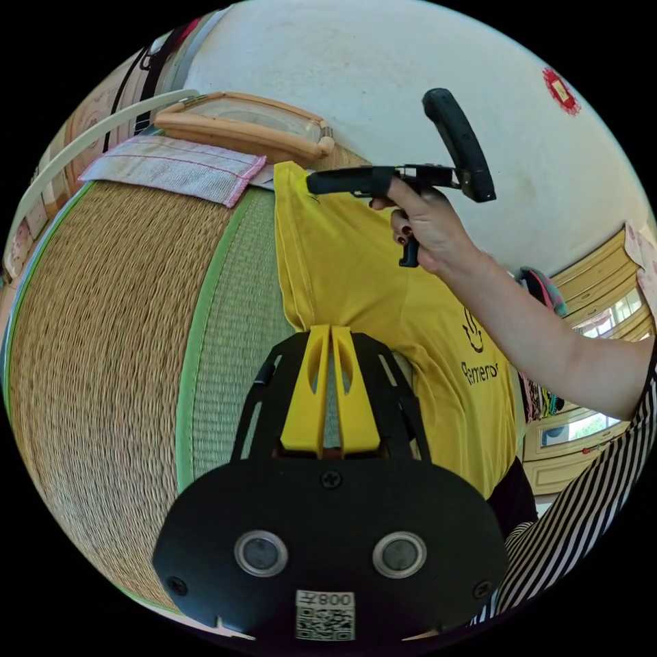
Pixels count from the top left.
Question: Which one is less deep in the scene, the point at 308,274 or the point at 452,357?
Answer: the point at 308,274

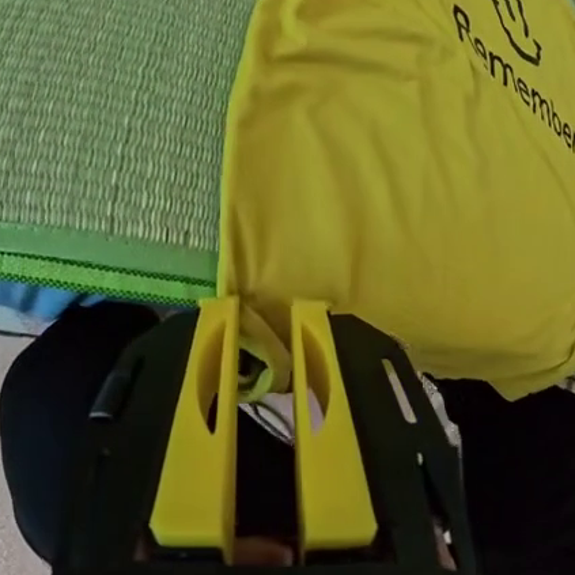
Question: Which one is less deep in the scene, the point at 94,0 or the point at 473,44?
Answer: the point at 94,0

